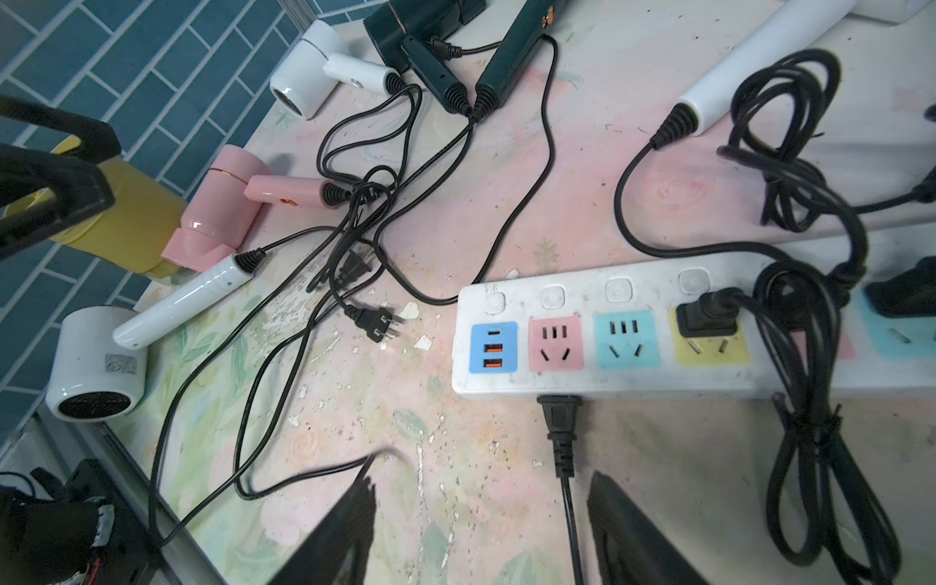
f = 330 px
The power strip @ (580, 334) lies at roughly 0.210 m from the camera.
From where the picture was taken, the black plug @ (560, 407) is about 0.202 m away.
Relative to my fingers, the black plug @ (560, 407) is on my right.
Laterally, the power strip @ (580, 334) lies away from the gripper tips by 0.068 m right.
